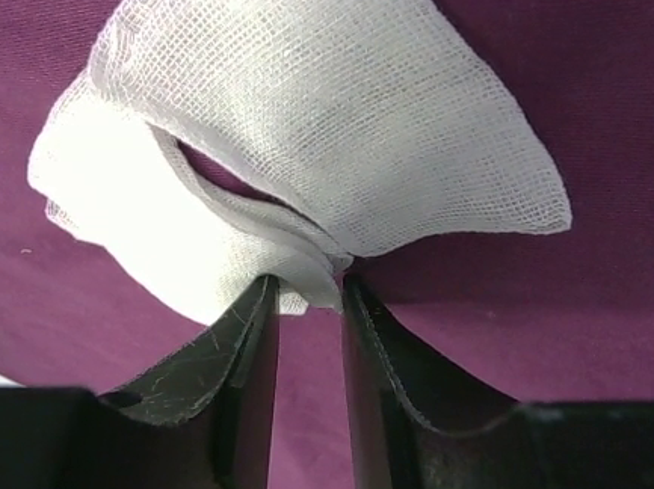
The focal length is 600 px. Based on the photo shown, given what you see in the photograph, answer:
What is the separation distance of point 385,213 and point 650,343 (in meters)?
0.058

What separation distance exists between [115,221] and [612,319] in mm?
108

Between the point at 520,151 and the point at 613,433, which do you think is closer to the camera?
the point at 613,433

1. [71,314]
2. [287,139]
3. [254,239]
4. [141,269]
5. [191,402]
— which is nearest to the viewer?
[191,402]

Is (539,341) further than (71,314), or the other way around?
(71,314)

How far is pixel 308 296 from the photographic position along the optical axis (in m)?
0.138

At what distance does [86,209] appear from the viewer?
13.7 cm

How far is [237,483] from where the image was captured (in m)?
0.088

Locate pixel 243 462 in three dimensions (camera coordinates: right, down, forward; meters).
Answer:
(-0.013, 0.034, 0.094)

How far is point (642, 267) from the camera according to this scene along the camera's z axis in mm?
102

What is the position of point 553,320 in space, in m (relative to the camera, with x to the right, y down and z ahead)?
(0.046, 0.015, 0.121)

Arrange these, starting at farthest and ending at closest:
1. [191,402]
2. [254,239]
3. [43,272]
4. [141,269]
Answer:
[43,272]
[141,269]
[254,239]
[191,402]

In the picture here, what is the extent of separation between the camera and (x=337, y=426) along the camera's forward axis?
21.2 cm

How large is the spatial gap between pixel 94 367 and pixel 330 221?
0.655 feet

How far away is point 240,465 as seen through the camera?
8.9cm

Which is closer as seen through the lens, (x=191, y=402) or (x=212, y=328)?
(x=191, y=402)

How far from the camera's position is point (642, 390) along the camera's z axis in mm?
129

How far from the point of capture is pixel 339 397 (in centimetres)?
19.3

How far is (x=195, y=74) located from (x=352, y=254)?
0.048 m

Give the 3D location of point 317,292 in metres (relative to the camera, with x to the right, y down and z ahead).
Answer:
(-0.002, 0.011, 0.134)

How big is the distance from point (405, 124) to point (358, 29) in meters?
0.017

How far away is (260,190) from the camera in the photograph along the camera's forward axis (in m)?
0.120

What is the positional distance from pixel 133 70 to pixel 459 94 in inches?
2.07
